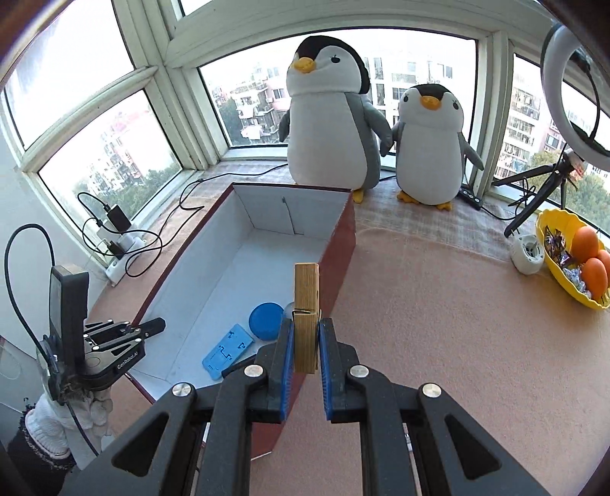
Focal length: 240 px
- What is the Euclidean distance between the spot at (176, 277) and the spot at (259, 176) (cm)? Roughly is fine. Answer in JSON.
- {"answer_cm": 35}
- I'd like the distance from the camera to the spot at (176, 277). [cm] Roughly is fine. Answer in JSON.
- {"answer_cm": 27}
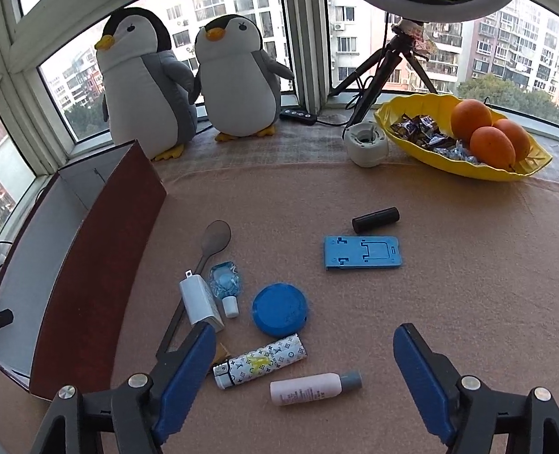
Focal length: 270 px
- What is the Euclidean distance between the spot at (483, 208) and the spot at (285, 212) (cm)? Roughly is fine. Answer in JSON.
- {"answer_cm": 26}
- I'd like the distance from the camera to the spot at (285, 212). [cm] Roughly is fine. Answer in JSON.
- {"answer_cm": 32}
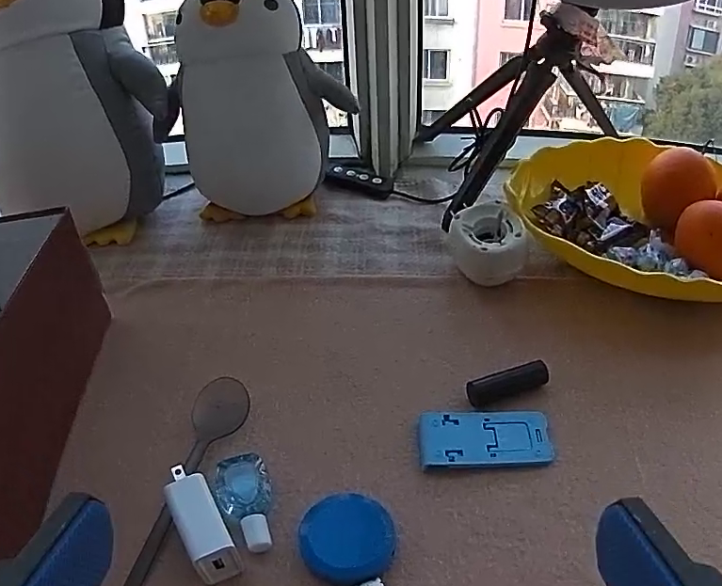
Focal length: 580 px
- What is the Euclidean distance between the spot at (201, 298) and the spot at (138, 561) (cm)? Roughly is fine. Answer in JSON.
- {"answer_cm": 21}
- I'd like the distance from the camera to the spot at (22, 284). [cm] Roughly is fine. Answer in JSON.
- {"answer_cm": 29}
